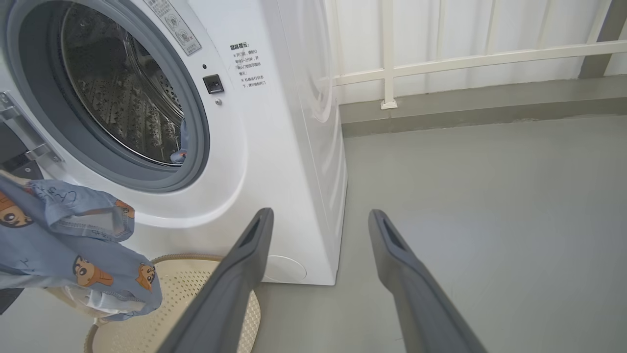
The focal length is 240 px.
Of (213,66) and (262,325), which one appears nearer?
(213,66)

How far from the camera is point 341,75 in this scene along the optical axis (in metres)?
1.04

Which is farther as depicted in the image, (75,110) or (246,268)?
(75,110)

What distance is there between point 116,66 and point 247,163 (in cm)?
48.4

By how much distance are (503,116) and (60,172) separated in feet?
4.49

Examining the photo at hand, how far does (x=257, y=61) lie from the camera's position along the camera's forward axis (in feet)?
0.87

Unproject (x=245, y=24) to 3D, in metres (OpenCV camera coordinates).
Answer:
(-0.071, -0.157, 0.244)

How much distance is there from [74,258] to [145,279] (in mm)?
98

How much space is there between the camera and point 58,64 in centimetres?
39.9

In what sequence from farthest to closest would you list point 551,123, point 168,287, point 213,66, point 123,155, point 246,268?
point 551,123 → point 168,287 → point 123,155 → point 213,66 → point 246,268

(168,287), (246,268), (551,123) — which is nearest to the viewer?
(246,268)

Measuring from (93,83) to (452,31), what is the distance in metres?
1.15

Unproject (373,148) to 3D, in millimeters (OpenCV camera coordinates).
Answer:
(243, -114, 968)

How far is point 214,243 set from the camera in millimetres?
491

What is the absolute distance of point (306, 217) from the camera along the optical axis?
403mm

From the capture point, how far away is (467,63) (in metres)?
0.95

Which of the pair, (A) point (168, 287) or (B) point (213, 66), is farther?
(A) point (168, 287)

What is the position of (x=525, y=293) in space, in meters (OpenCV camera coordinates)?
(0.401, 0.220, 0.440)

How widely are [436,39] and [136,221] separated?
1.16 m

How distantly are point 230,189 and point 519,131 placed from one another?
1.01 metres

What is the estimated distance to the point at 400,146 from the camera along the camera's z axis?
0.93m

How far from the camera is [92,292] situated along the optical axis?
284 mm

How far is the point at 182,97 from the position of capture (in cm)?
32.0
